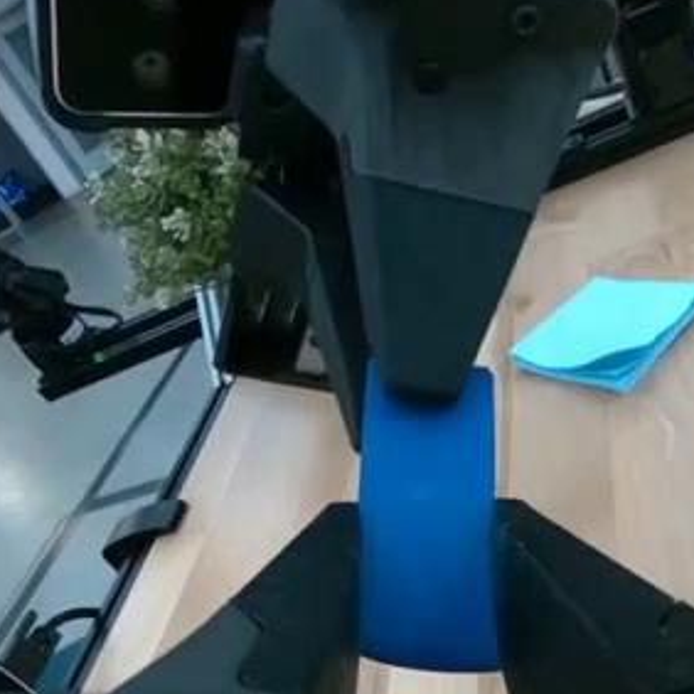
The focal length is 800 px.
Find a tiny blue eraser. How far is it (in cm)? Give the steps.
Location: (429, 444)
Edges: (429, 407), (429, 670)
Size in the image = 670 - 407 = 263 px
Real size ≈ 3.7 cm
Distance = focal length × real size / size in the image = 800 × 3.7 / 263 = 11.3 cm
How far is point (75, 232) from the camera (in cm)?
426.7
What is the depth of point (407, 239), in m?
0.122
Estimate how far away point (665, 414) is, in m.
0.347
